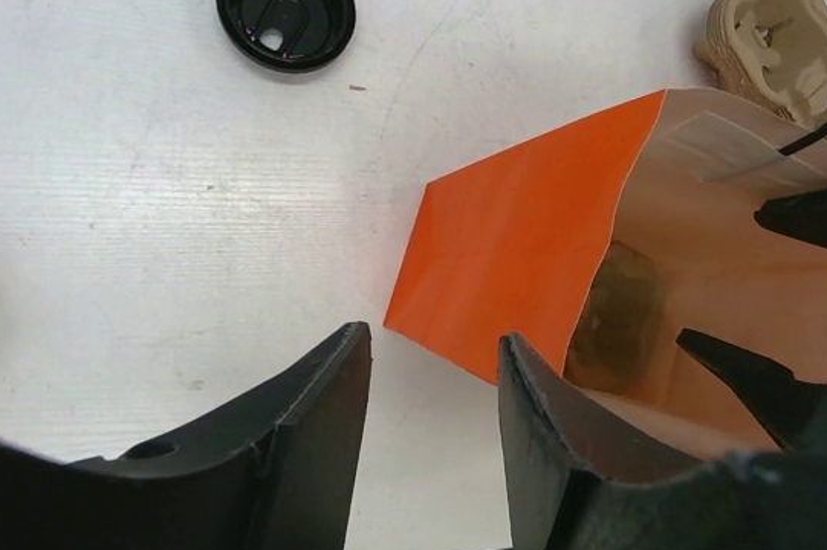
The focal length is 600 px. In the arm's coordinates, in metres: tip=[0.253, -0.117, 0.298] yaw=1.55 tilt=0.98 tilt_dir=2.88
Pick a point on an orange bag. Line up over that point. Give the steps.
Orange bag: pixel (514, 232)
Going straight down, the gripper lands at: (311, 313)
Gap right in the picture ≈ 0.063 m
Gap up in the picture ≈ 0.039 m
Picture right, in the arm's axes = (cos(yaw), sin(yaw)) = (cos(1.55), sin(1.55)) = (0.021, 1.000)
Picture up, in the arm's axes = (-sin(yaw), cos(yaw)) = (-1.000, 0.021)
Move = gap right × picture right + gap up × picture up = 0.063 × (0.021, 1.000) + 0.039 × (-1.000, 0.021) = (-0.038, 0.064) m
Goal = tip + move = (0.253, -0.117) + (-0.038, 0.064) = (0.215, -0.053) m
Length of the move = √((-0.038)² + 0.064²) = 0.074 m
Lined up already (within 0.02 m)? 0.074 ≥ 0.02, so no
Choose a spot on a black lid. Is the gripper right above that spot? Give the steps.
Black lid: pixel (288, 12)
Going straight down, the gripper lands at: (311, 313)
Gap right in the picture ≈ -0.022 m
Gap up in the picture ≈ 0.205 m
Picture right, in the arm's axes = (cos(yaw), sin(yaw)) = (cos(1.55), sin(1.55)) = (0.021, 1.000)
Picture up, in the arm's axes = (-sin(yaw), cos(yaw)) = (-1.000, 0.021)
Move = gap right × picture right + gap up × picture up = -0.022 × (0.021, 1.000) + 0.205 × (-1.000, 0.021) = (-0.205, -0.018) m
Goal = tip + move = (0.253, -0.117) + (-0.205, -0.018) = (0.048, -0.135) m
Length of the move = √((-0.205)² + (-0.018)²) = 0.206 m
Lined up (within 0.02 m)? 0.206 ≥ 0.02, so no
